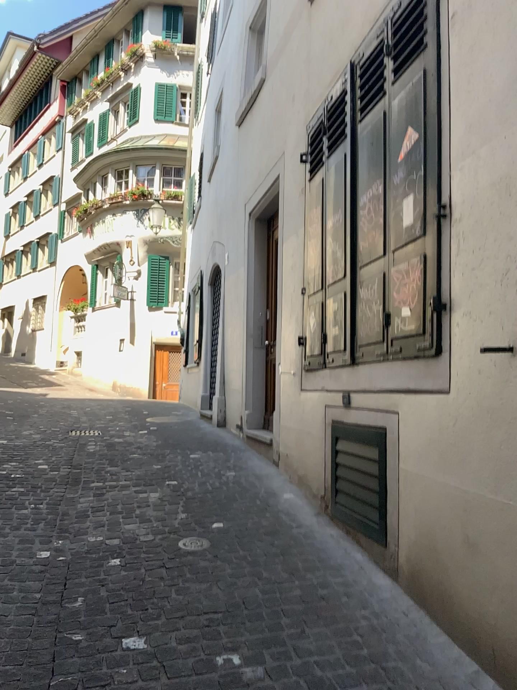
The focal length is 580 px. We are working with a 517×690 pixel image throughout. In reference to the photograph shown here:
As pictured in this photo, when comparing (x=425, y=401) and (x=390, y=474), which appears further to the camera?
(x=390, y=474)

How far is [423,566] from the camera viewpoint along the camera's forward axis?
2.70 meters

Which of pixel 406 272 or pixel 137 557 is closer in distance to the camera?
pixel 406 272

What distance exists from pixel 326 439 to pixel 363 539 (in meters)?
0.83

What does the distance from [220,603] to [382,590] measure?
2.65 ft

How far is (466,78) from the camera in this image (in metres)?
2.43

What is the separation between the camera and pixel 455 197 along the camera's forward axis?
8.14ft

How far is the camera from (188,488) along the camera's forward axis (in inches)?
183

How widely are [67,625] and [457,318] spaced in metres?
2.16

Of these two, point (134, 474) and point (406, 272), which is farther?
point (134, 474)

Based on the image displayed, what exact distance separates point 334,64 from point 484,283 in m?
2.62

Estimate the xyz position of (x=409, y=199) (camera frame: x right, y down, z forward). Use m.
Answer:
(0.77, -0.74, 2.96)

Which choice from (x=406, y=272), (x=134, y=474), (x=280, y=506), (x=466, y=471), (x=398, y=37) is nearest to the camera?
(x=466, y=471)

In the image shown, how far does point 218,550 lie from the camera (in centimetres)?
339

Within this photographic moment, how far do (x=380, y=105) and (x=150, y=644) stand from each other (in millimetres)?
3034

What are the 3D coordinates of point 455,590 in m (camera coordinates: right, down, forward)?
(0.82, 1.04, 2.42)

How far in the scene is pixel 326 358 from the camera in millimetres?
4215

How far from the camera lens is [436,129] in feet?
8.89

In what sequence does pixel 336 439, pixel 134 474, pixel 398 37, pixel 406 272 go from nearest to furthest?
1. pixel 406 272
2. pixel 398 37
3. pixel 336 439
4. pixel 134 474

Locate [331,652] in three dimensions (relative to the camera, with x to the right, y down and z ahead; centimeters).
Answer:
(29, 124, 232)

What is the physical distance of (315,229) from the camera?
179 inches

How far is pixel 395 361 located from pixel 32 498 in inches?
113

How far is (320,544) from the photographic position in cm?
347
